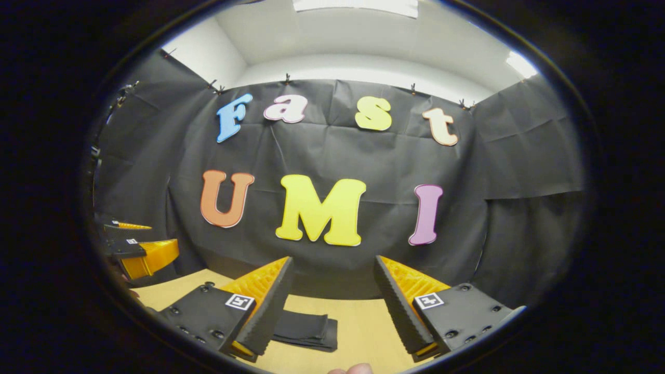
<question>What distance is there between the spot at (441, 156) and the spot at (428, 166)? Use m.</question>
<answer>0.135 m.</answer>
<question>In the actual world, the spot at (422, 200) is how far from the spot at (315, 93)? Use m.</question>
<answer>0.920 m.</answer>
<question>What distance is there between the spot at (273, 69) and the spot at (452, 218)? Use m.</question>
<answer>2.010 m.</answer>
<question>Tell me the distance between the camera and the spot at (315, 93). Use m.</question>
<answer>0.868 m.</answer>
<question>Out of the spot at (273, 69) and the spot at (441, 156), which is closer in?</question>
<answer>The spot at (441, 156).</answer>
